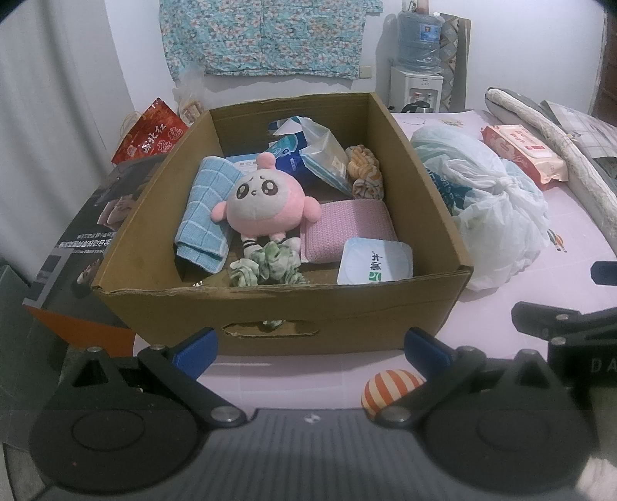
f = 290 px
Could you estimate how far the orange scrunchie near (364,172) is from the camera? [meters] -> 0.357 meters
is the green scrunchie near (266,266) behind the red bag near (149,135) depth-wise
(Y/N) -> N
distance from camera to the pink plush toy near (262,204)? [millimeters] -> 309 millimeters
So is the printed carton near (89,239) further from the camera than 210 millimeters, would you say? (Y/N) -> Y
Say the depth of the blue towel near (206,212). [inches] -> 13.0 inches
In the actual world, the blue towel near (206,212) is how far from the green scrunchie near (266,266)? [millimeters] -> 117 millimeters
